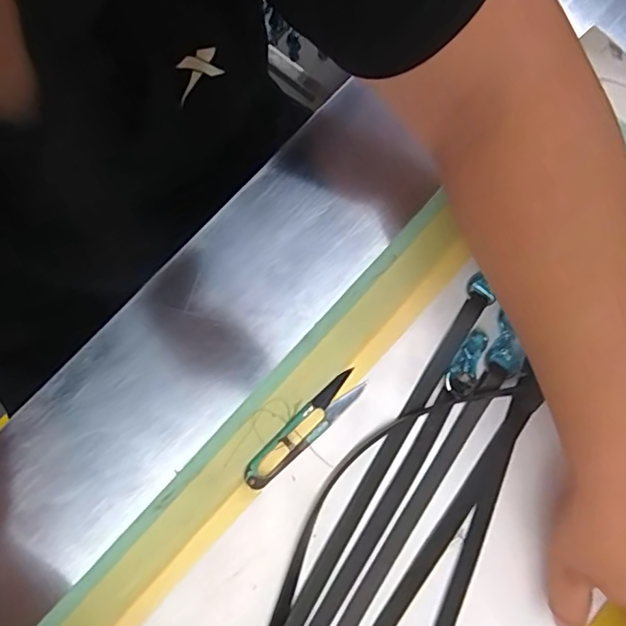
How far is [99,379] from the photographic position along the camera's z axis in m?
0.38

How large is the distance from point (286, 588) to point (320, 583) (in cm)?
2.4

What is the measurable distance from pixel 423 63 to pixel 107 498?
0.34 m

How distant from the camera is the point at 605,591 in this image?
0.32m

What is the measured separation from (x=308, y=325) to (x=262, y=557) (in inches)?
6.45

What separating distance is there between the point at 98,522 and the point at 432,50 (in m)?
0.36

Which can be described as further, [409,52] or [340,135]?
[340,135]

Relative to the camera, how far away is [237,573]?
36.5 centimetres

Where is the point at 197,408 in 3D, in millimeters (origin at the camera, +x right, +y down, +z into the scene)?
(-82, 68, 381)

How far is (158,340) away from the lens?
0.39m

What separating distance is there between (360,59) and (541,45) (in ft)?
0.32

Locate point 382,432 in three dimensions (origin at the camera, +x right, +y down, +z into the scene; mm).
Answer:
(49, 85, 382)

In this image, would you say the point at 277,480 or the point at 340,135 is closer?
the point at 277,480

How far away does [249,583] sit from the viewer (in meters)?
0.36

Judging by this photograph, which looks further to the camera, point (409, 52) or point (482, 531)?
point (482, 531)

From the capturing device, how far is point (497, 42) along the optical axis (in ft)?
0.90

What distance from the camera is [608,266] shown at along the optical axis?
11.02 inches

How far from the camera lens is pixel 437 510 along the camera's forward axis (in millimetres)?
375

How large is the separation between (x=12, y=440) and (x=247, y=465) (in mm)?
166

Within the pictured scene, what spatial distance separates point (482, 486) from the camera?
37.7 centimetres

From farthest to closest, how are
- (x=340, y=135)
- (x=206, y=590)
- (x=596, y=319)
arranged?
(x=340, y=135) → (x=206, y=590) → (x=596, y=319)

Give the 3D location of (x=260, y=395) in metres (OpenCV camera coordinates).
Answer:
(-0.038, 0.059, 0.383)

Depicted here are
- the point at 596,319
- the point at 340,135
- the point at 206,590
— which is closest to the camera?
the point at 596,319
